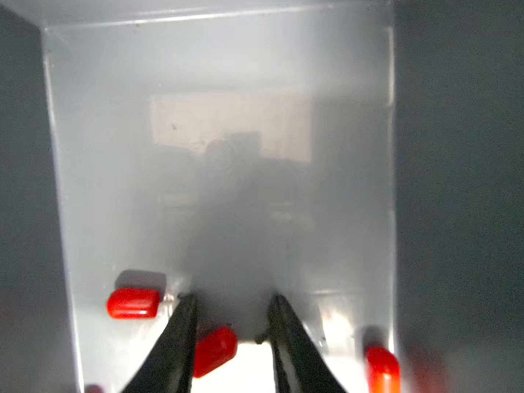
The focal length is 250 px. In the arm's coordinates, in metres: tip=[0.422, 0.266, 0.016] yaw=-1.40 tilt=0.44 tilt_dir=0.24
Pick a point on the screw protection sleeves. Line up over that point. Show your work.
Screw protection sleeves: at (214, 349)
Going straight down, the gripper lands at: (237, 310)
Error right in the image ≈ -0.009 m
Error up in the image ≈ -0.012 m
Image right, in the arm's axes = (cos(yaw), sin(yaw)) = (cos(-1.40), sin(-1.40)) = (0.170, -0.985)
Image up, in the arm's axes = (-sin(yaw), cos(yaw)) = (0.985, 0.170)
Move = error right × image right + error up × image up = -0.009 × (0.170, -0.985) + (-0.012) × (0.985, 0.170) = (-0.013, 0.007) m
Goal = tip + move = (0.422, 0.266) + (-0.013, 0.007) = (0.409, 0.273) m
Distance to move = √((-0.013)² + 0.007²) = 0.015 m
Lined up before moving (within 0.02 m)? 0.015 < 0.02, so yes
